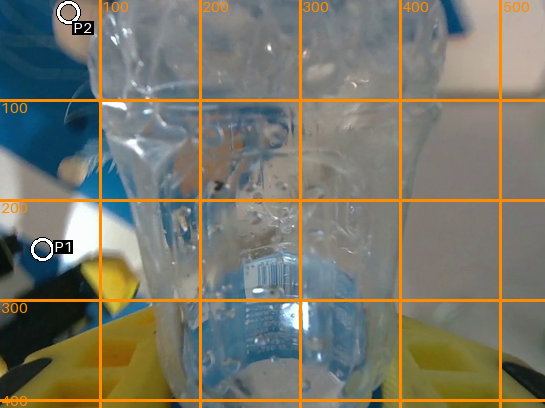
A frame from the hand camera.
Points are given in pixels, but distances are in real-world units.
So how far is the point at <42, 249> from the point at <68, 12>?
43.2 cm.
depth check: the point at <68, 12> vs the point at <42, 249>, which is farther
The point at <42, 249>.
